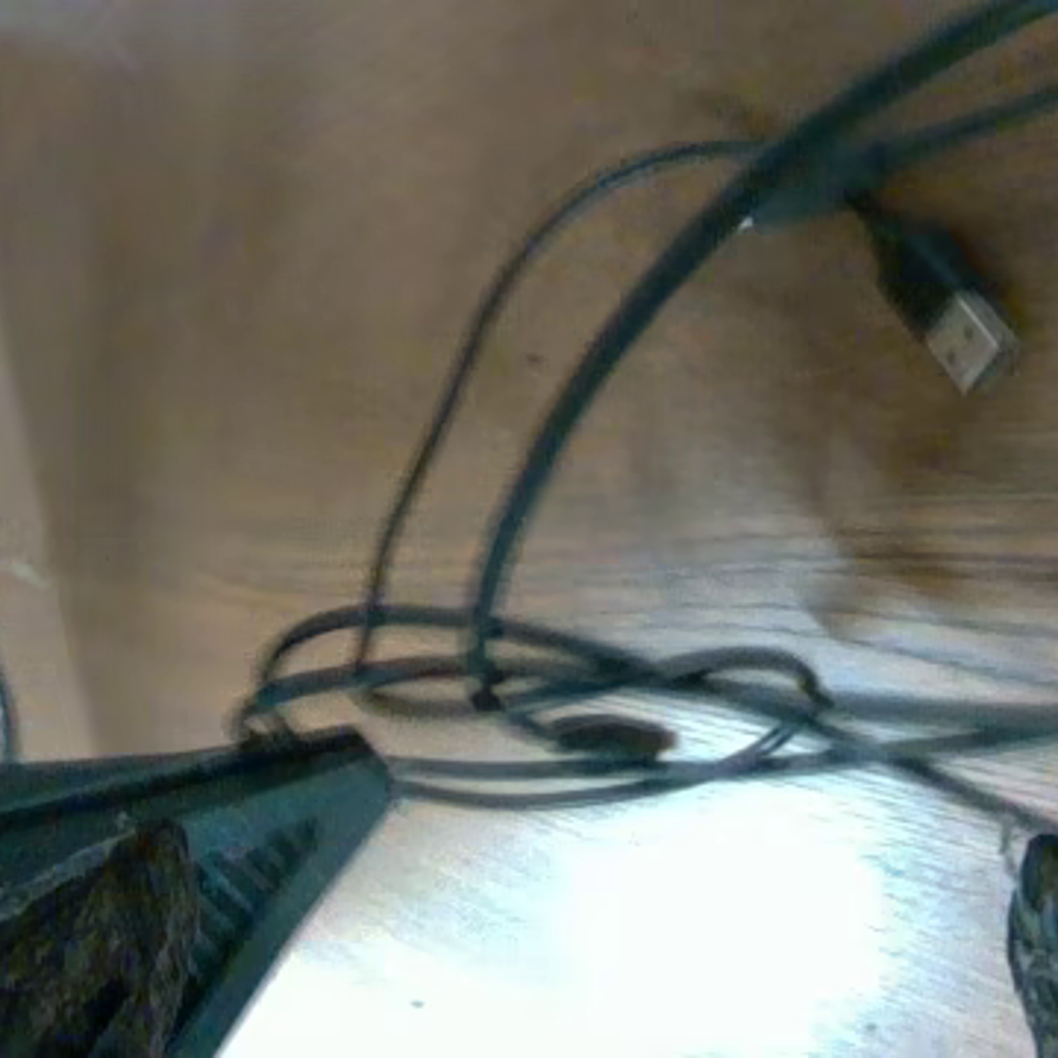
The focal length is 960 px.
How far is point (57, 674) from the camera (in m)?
0.737
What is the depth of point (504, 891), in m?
0.345
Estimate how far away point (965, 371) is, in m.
0.182
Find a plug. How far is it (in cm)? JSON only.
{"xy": [930, 277], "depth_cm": 18.2}
